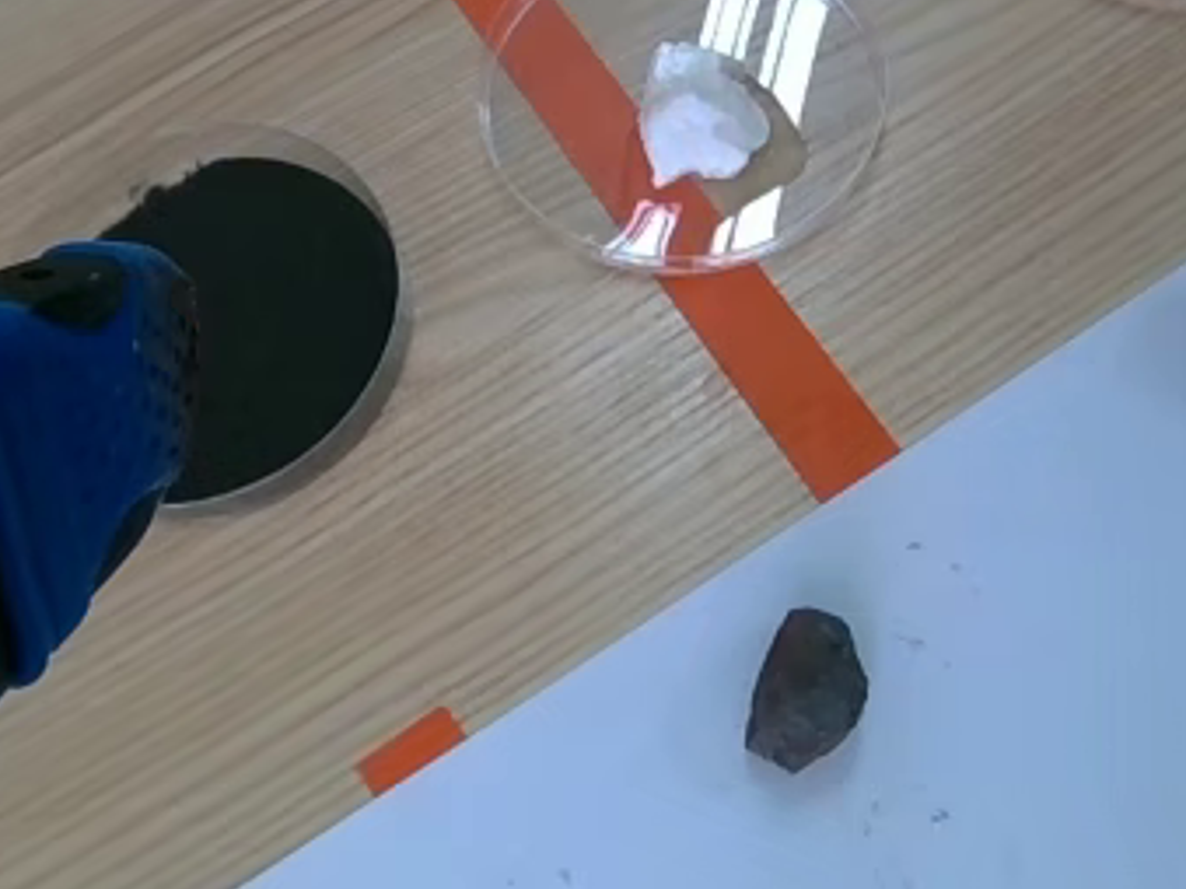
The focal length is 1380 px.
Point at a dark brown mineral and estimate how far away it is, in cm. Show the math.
Position in the image: (809, 691)
Opposite edges: (781, 767), (839, 621)
Span in the image = sqrt((839 - 781)^2 + (767 - 621)^2) = 157 px
Real span: about 2.7 cm
Depth = focal length * real span / span in the image = 1380 * 2.7 / 157 = 23.7 cm
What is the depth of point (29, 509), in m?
0.093
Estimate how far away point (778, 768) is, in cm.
25.0
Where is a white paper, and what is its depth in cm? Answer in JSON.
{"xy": [1173, 838], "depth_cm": 24.0}
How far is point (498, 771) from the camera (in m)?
0.253
